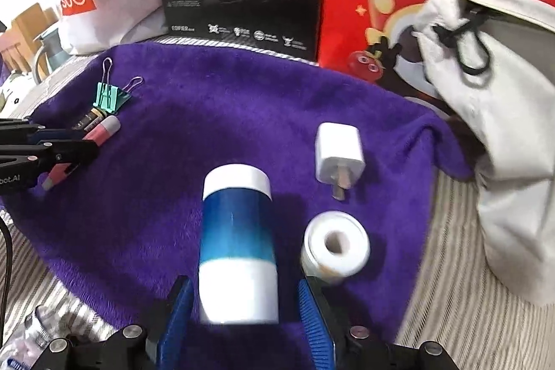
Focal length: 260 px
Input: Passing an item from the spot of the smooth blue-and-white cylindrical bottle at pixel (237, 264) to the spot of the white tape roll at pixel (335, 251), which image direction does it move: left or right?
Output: right
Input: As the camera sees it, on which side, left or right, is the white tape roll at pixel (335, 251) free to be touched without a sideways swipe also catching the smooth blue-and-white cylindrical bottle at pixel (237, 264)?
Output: right
